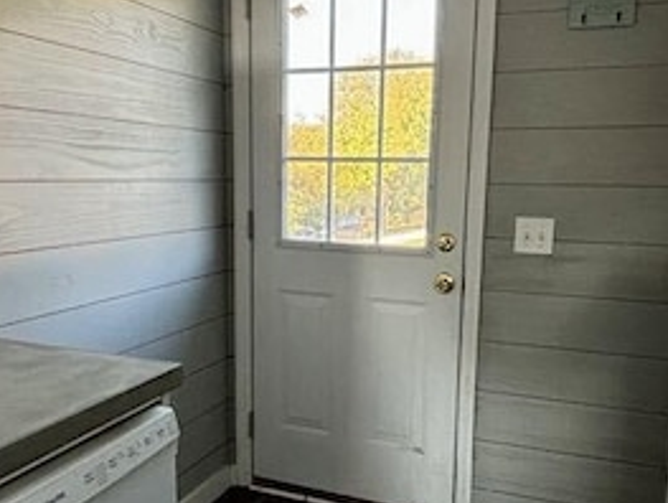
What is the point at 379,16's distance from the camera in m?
2.20

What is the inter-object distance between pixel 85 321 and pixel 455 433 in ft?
4.23

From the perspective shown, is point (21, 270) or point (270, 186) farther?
point (270, 186)

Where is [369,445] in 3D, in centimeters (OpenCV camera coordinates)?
(14, 73, 237)

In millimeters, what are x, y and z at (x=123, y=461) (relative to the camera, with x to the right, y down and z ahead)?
(-336, 338, 1021)

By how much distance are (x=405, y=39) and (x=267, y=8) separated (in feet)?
1.69

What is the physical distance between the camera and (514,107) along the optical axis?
6.74 feet

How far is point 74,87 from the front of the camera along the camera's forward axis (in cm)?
177

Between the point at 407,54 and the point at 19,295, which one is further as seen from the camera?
the point at 407,54

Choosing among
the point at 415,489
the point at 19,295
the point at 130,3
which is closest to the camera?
the point at 19,295

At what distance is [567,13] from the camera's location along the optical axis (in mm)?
1970

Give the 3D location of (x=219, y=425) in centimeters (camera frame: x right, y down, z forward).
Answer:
(-45, 69, 251)

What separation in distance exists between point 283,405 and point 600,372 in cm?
117

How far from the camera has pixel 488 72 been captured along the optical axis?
2.06m

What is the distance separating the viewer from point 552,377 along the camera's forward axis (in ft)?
6.84

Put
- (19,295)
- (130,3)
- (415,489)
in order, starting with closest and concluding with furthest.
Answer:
(19,295) < (130,3) < (415,489)

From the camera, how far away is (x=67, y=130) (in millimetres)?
1756

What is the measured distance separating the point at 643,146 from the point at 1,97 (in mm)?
1761

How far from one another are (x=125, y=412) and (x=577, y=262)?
1492 millimetres

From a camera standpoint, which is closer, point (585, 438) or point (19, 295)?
point (19, 295)

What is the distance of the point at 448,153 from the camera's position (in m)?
2.13

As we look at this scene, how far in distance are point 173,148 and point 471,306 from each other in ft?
3.71

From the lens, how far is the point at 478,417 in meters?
2.20
